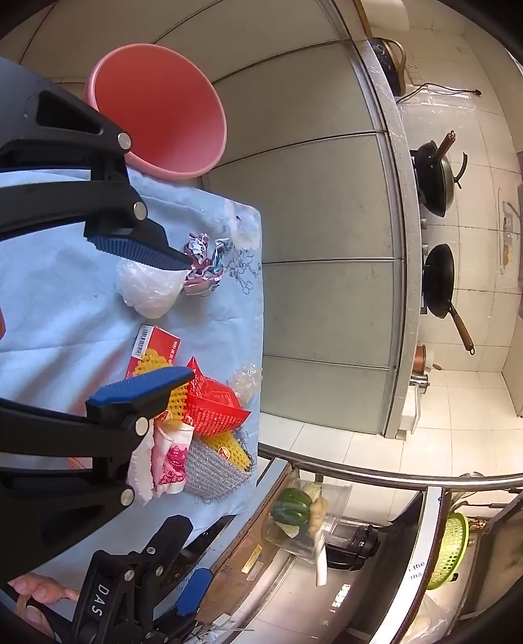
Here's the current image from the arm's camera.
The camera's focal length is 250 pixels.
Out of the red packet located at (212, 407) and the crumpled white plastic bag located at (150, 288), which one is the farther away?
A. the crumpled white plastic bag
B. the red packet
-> B
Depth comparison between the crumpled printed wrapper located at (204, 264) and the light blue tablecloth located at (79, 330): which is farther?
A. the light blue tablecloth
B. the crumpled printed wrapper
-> B
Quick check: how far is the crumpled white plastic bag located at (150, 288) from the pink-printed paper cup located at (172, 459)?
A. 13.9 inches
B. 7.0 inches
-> B
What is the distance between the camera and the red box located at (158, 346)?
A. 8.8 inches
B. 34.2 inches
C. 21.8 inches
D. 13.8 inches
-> A
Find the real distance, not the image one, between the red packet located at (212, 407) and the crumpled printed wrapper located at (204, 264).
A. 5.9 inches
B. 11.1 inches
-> A
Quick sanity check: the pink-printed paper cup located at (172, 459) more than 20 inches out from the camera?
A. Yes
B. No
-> B
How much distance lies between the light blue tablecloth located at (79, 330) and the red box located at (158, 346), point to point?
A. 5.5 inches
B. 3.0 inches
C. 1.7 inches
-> B
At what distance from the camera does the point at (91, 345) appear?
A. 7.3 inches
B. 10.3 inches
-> A
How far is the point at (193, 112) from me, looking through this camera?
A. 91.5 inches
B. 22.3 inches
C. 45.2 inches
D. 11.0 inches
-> D
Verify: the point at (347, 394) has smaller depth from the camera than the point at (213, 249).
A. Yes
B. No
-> B
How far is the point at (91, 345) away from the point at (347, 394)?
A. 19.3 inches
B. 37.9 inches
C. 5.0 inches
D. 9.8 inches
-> B
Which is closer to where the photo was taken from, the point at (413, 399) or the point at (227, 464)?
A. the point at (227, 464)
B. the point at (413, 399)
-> A
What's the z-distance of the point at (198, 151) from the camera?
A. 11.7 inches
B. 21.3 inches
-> A
